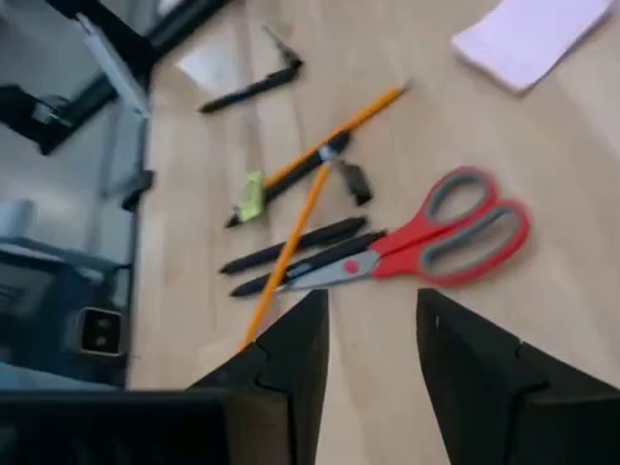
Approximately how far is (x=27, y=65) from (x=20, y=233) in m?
3.553

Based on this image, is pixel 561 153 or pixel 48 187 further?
pixel 48 187

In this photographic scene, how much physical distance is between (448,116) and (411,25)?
0.109 metres

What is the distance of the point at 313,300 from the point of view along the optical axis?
0.314ft

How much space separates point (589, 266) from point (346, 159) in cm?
18.7

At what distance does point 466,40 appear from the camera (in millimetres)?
301

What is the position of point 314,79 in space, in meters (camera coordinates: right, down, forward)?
(0.005, -0.145, 0.396)

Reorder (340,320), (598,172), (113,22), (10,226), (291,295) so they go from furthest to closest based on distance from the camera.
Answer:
(10,226) → (113,22) → (291,295) → (340,320) → (598,172)

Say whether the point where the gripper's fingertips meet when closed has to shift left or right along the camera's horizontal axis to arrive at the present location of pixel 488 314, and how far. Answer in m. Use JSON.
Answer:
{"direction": "right", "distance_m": 0.084}

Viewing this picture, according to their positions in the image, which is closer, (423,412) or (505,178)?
(423,412)

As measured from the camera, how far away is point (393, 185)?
0.298 metres

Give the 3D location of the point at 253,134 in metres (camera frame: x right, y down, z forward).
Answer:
(-0.056, -0.097, 0.420)

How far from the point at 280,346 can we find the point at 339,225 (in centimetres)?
23.5

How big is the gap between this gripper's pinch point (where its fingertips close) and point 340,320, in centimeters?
17.8

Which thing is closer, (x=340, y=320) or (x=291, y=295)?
(x=340, y=320)

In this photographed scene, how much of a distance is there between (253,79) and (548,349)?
0.385 metres

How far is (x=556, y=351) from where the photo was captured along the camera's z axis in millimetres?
202

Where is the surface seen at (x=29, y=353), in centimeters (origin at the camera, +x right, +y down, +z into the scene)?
(-79.4, 34.2, 120.5)

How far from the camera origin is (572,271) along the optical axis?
0.210m

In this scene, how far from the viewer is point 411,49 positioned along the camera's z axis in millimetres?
336

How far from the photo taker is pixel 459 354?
74 mm

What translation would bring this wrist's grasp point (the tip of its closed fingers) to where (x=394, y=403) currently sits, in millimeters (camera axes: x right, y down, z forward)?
(34, 81, 132)

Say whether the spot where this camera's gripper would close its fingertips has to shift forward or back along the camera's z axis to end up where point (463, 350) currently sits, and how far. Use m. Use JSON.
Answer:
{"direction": "back", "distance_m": 0.036}

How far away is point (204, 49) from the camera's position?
556mm

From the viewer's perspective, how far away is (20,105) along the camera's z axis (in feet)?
2.231

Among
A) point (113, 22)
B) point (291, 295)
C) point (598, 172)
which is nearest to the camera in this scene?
point (598, 172)

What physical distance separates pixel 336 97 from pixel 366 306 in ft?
0.633
